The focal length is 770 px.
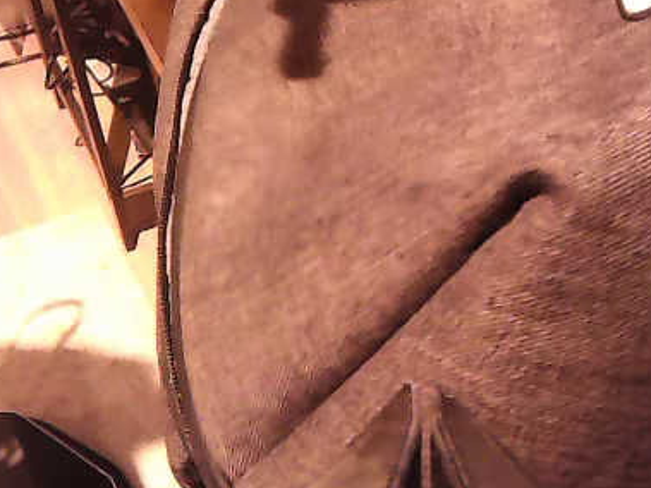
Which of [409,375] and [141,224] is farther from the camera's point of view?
[141,224]

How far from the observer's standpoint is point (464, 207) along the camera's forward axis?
167 millimetres

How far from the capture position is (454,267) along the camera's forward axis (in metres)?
0.169

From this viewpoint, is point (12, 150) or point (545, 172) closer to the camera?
point (545, 172)

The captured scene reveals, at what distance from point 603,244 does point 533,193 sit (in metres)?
0.018

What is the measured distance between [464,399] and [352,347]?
30 millimetres

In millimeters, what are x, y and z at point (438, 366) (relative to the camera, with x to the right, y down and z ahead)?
(25, 27, 170)

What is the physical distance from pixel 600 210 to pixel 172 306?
0.457 ft

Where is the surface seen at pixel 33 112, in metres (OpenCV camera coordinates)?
(-0.460, -0.209, 1.301)

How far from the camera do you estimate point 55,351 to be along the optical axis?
1.117 meters

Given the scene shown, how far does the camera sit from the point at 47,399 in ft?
3.543

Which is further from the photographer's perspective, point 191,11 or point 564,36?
point 191,11

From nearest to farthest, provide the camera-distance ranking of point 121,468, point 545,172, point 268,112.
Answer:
point 545,172, point 268,112, point 121,468

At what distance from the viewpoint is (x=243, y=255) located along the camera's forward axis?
223mm

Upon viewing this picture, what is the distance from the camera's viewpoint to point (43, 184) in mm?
1241

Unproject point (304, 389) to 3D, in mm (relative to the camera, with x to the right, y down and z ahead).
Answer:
(-5, 35, 190)

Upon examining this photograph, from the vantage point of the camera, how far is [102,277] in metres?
1.180

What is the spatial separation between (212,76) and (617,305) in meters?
0.170

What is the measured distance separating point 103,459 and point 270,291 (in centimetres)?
90.9

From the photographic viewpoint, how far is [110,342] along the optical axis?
1.133m

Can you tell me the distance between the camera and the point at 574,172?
0.155 m

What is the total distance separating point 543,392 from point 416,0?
0.442 ft

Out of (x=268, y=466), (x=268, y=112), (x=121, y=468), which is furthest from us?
(x=121, y=468)
